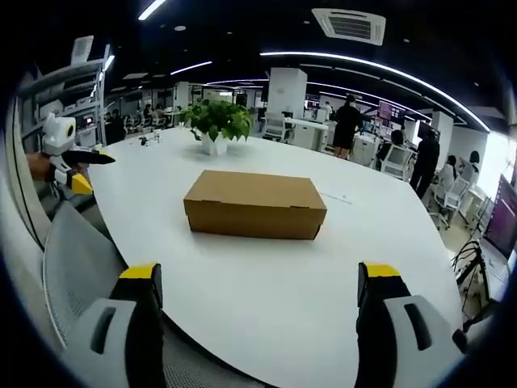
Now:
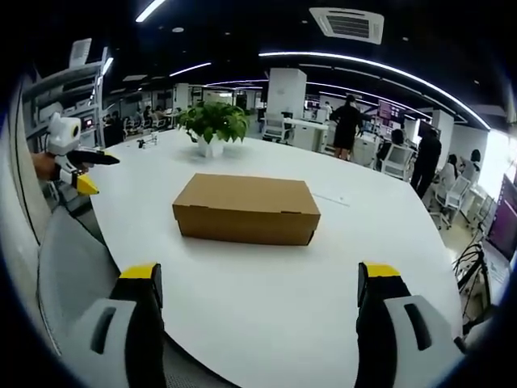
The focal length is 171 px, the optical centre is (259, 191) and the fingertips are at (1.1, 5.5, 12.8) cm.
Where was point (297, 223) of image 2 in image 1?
[305, 218]
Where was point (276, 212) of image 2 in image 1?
[285, 207]
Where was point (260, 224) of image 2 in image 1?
[269, 218]
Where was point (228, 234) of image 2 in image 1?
[237, 229]
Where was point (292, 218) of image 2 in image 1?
[300, 213]
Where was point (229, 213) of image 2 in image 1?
[241, 208]
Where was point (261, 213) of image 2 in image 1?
[270, 208]
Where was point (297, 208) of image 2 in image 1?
[305, 203]
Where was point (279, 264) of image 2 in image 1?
[288, 258]
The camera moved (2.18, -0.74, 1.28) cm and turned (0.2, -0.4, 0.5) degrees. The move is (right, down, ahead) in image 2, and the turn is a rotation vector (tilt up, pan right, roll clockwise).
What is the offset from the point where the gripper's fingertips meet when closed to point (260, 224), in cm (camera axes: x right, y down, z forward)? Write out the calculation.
In image 1: (269, 218)
Lens distortion: too large to triangulate
Depth by eye ≈ 32.9 cm
Right of the camera ≈ 0.3 cm
Down from the camera ≈ 6.5 cm
Offset = (right, down, depth) − fingertips = (0.3, 6.5, 32.9) − (1.1, 5.5, 12.8) = (-0.8, 1.0, 20.1) cm
Between the fingers? no
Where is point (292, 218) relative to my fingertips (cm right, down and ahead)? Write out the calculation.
In image 1: (300, 213)
Lens distortion: small
Without the rotation = (300, 213) rotated by (-0.2, 0.4, -0.5) degrees = (301, 213)
Disparity in x = 301 − 292 = 9 px, too small to triangulate
Depth by eye ≈ 32.1 cm
Right of the camera ≈ 6.3 cm
Down from the camera ≈ 5.3 cm
Offset = (right, down, depth) − fingertips = (6.3, 5.3, 32.1) − (1.1, 5.5, 12.8) = (5.2, -0.2, 19.3) cm
Between the fingers? no
